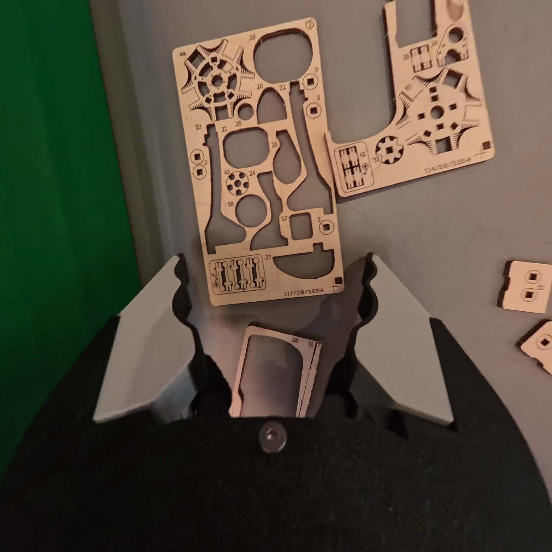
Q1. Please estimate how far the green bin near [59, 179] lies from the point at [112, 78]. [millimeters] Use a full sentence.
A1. The green bin near [59, 179] and the point at [112, 78] sit about 100 millimeters from each other.

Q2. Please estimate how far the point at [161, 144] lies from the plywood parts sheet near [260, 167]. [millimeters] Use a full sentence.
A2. The point at [161, 144] and the plywood parts sheet near [260, 167] sit about 71 millimeters from each other.

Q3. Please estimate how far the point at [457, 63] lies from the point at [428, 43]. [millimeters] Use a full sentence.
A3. The point at [457, 63] and the point at [428, 43] sit about 20 millimeters from each other.

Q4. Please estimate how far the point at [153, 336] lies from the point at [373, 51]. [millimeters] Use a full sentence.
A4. The point at [153, 336] and the point at [373, 51] sit about 193 millimeters from each other.

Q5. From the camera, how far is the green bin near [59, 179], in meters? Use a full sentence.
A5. From the lens, the green bin near [59, 179] is about 0.109 meters away.

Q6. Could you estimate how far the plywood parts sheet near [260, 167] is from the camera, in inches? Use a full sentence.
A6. From the lens, the plywood parts sheet near [260, 167] is about 5.8 inches away.

